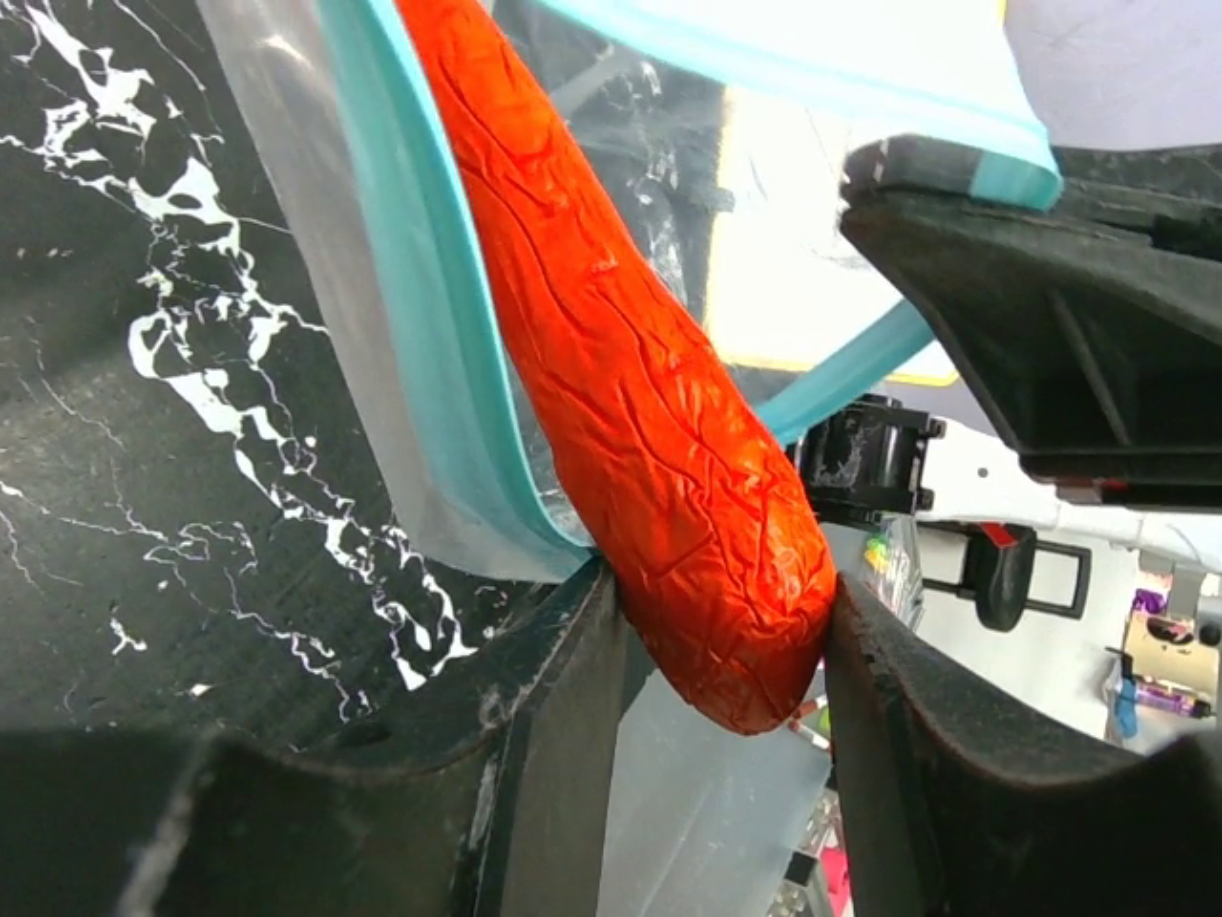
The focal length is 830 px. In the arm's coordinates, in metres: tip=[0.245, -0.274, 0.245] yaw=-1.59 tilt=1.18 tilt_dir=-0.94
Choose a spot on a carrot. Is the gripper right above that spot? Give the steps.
Carrot: pixel (684, 488)
Going straight down, the gripper lands at: (77, 433)
Error right in the image ≈ -0.022 m (measured in the arm's xy plane; from this camera angle, the point appears right of the landing spot)
Error up in the image ≈ 0.023 m (measured in the arm's xy plane; from this camera angle, the point appears below the landing spot)
Image right, in the arm's axes = (cos(yaw), sin(yaw)) = (cos(-1.59), sin(-1.59)) = (-0.019, -1.000)
Image up, in the arm's axes = (-sin(yaw), cos(yaw)) = (1.000, -0.019)
Move = error right × image right + error up × image up = -0.022 × (-0.019, -1.000) + 0.023 × (1.000, -0.019) = (0.023, 0.022) m
Target = tip + move = (0.245, -0.274) + (0.023, 0.022) = (0.268, -0.252) m
Distance to move = √(0.023² + 0.022²) = 0.032 m
Lined up (within 0.02 m)? 0.032 ≥ 0.02, so no
